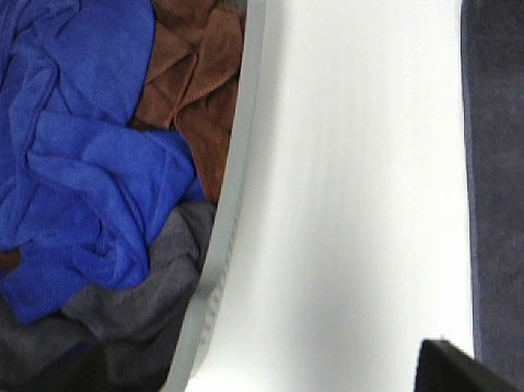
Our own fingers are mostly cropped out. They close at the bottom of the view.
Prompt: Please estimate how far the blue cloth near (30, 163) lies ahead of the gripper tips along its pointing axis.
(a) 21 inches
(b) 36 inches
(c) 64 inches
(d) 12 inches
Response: d

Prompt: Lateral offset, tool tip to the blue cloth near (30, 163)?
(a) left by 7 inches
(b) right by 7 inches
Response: a

